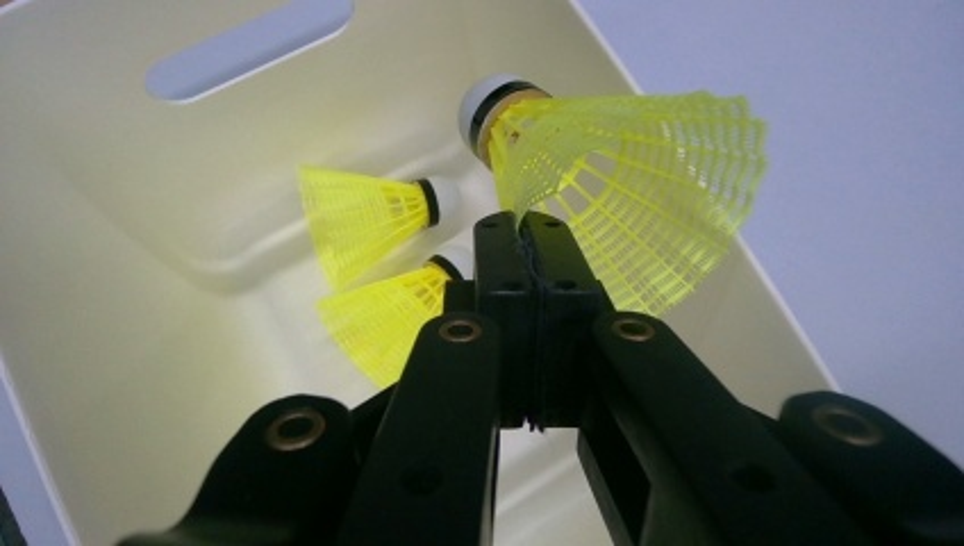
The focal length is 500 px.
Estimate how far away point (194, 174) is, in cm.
22.9
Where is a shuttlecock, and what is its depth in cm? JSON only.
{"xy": [376, 315], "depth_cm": 23.0}
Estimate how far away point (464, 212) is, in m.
0.285
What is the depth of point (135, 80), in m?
0.178
